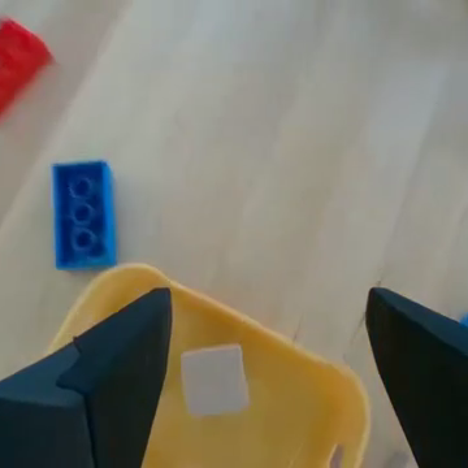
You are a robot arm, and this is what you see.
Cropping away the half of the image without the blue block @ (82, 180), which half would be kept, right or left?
Left
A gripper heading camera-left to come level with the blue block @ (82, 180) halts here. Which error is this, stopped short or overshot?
Stopped short
